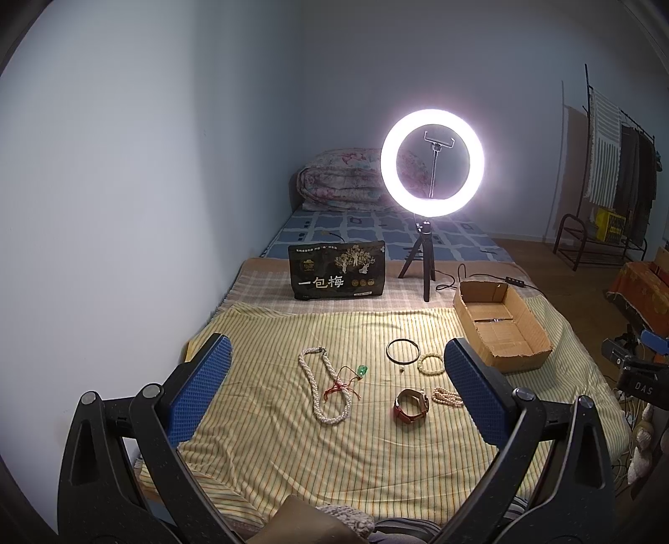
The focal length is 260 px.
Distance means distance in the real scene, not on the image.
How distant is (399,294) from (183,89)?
73.3cm

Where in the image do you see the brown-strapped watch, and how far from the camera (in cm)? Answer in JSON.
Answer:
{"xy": [412, 405], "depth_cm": 37.9}

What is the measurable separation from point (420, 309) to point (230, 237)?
22.03 inches

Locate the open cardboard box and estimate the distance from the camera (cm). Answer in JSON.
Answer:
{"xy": [501, 330], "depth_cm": 51.0}

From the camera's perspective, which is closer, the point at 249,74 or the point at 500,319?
the point at 500,319

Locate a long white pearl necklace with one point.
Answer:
(319, 386)

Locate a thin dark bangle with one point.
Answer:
(403, 350)

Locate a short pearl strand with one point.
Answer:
[448, 396]

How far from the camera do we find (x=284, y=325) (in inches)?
22.13

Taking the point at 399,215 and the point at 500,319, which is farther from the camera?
the point at 399,215

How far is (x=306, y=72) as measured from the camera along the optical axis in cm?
141.5

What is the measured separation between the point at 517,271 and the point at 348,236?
0.69m

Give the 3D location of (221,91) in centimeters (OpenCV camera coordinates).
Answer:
(-30.9, -47.4, 53.8)

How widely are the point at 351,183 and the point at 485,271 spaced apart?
32.51 inches

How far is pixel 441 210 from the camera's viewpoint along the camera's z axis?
58.9 cm

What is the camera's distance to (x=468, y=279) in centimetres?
73.1

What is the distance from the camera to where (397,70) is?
136.5 centimetres

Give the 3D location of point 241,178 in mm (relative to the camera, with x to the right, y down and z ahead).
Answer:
(-295, -272, 748)

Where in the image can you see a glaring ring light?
(432, 162)

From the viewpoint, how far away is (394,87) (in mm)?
1429

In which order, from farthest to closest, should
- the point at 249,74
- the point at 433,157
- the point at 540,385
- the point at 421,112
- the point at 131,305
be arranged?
the point at 249,74, the point at 433,157, the point at 421,112, the point at 540,385, the point at 131,305

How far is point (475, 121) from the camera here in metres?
1.49

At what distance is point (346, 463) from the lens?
0.967 ft
